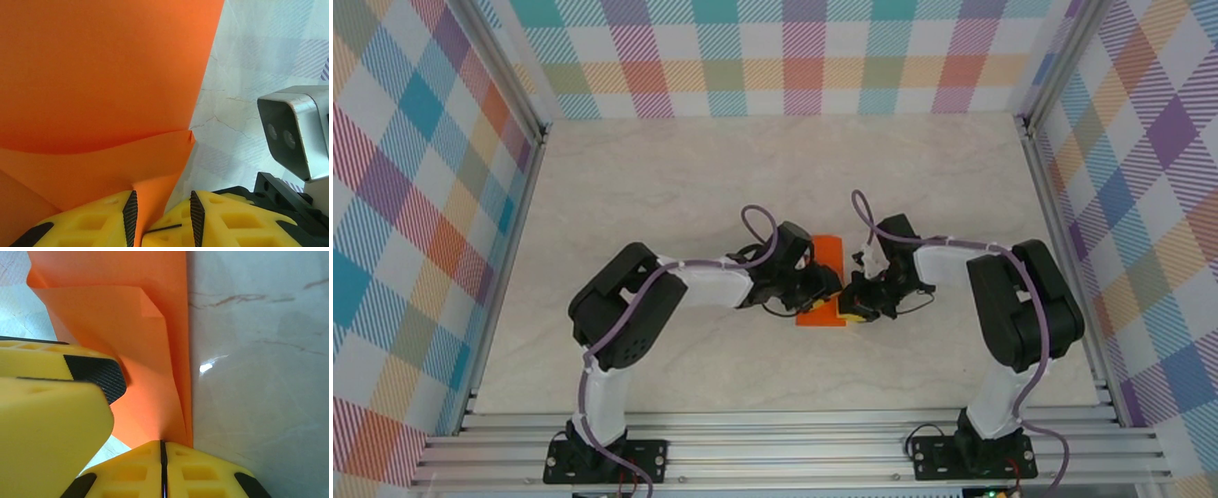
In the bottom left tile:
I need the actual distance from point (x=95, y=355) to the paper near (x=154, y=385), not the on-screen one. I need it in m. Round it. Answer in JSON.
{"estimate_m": 0.03}
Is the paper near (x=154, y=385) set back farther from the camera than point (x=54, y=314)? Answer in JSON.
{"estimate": false}
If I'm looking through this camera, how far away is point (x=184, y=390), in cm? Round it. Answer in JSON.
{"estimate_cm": 7}
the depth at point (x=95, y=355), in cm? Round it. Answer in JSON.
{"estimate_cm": 8}
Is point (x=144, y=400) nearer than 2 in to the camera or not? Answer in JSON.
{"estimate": false}
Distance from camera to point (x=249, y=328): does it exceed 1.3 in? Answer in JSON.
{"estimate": true}
